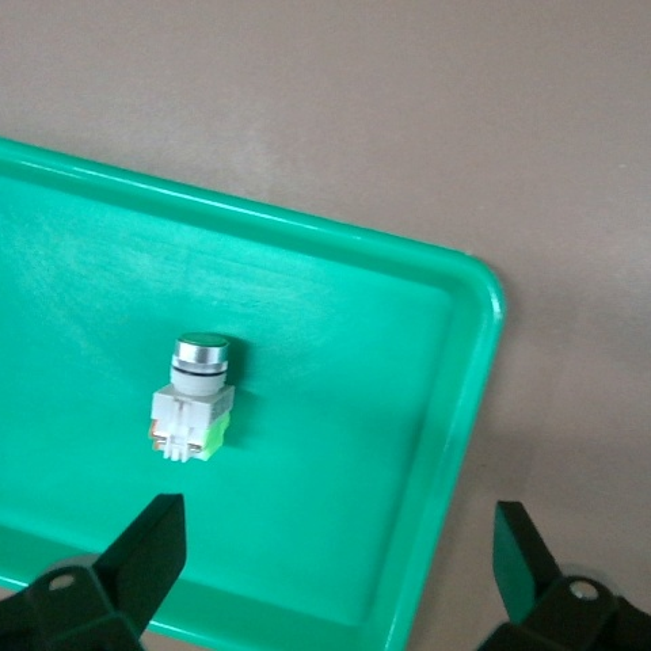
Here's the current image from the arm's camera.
Q: Teleop check: in the wrist view, should I jog up or down to line up with the green tray at (x=75, y=265), and how far?
A: 8.8 cm up
Q: what is distance of the green tray at (x=75, y=265) to the camera
A: 29.1 cm
Q: How much lateral travel brings the tool tip in line with the green tray at (x=75, y=265)?
A: 15.6 cm left
